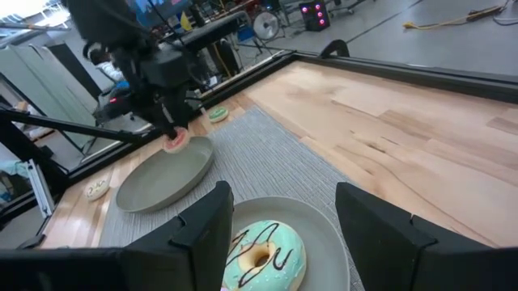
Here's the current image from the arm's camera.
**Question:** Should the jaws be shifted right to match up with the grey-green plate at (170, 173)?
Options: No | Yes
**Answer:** No

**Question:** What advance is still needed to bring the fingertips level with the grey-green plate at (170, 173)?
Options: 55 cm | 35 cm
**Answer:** 35 cm

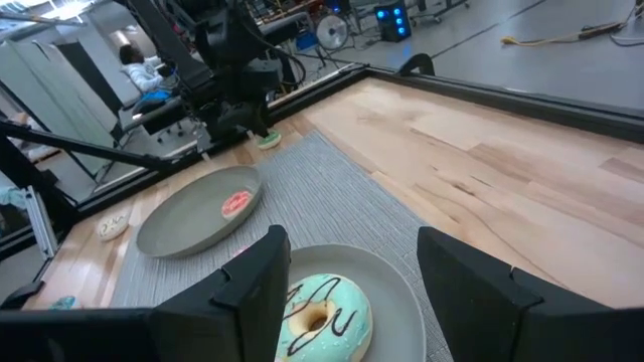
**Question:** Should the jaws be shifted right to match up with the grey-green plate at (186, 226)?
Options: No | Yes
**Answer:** No

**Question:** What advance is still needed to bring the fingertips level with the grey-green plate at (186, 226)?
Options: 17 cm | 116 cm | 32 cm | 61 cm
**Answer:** 32 cm

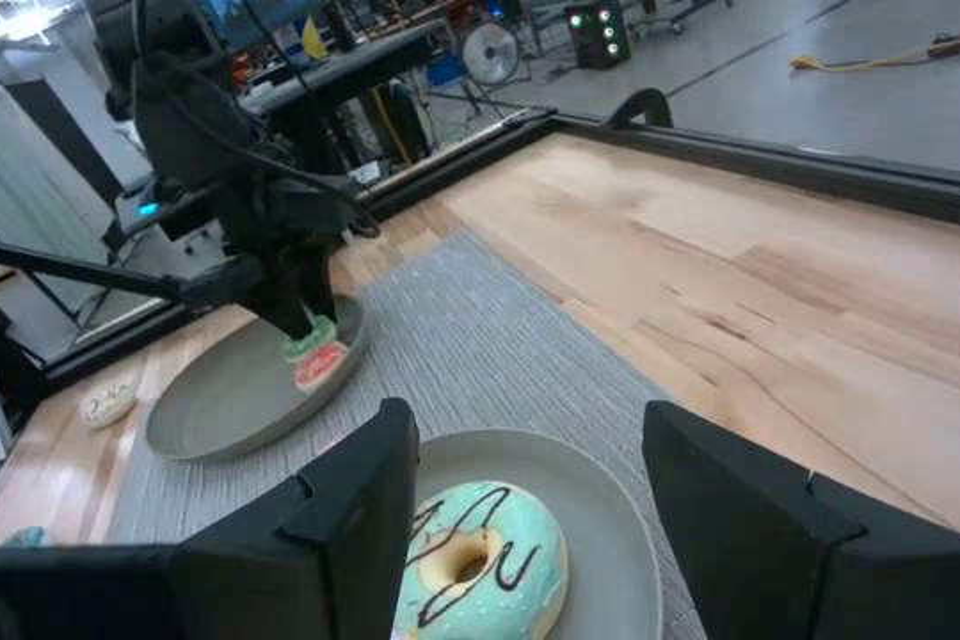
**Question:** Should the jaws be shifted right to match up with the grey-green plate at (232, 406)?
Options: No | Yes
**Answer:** No

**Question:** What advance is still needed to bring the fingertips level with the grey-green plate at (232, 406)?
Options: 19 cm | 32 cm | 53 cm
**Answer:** 32 cm

